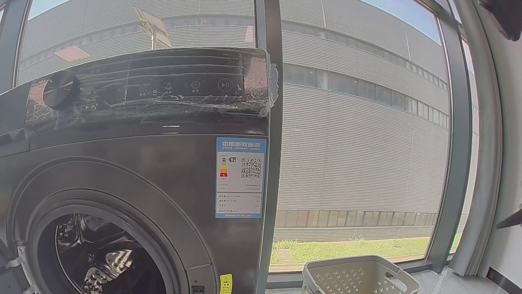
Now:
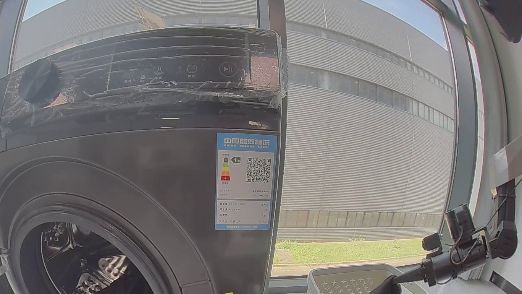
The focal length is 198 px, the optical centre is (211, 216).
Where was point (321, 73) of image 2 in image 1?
[320, 74]
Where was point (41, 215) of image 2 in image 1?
[62, 207]
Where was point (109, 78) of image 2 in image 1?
[126, 91]
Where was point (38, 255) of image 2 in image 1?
[52, 247]
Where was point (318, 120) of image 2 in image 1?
[313, 121]
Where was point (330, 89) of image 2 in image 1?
[329, 89]
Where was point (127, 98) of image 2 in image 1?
[142, 108]
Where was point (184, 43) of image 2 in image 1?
[188, 62]
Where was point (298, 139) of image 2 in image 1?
[297, 139]
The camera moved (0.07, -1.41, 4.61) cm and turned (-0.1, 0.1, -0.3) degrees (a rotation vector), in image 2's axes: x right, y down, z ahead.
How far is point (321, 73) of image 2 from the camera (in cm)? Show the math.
Same point in image 1: (320, 74)
Lens distortion: too large to triangulate
Estimated depth: about 70.2 cm
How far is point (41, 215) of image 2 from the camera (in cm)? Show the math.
Same point in image 1: (62, 207)
Lens distortion: too large to triangulate
Estimated depth: about 23.9 cm
